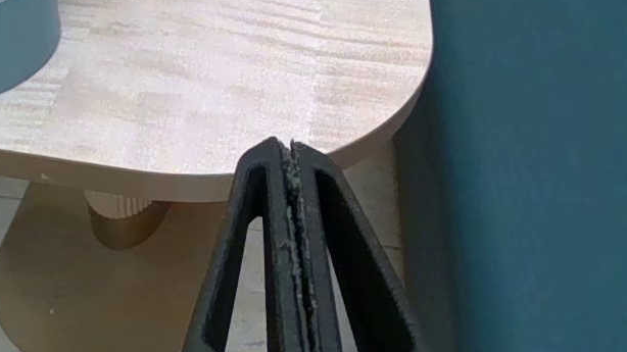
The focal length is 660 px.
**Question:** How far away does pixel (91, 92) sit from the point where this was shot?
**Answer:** Around 32.0 centimeters.

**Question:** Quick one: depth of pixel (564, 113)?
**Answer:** Around 85.4 centimeters.

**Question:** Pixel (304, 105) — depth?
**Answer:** Around 32.9 centimeters.

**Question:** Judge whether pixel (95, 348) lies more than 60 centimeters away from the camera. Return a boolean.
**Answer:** True

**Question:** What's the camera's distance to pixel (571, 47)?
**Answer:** Around 94.9 centimeters.

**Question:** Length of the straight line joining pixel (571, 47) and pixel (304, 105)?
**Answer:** Around 72.4 centimeters.

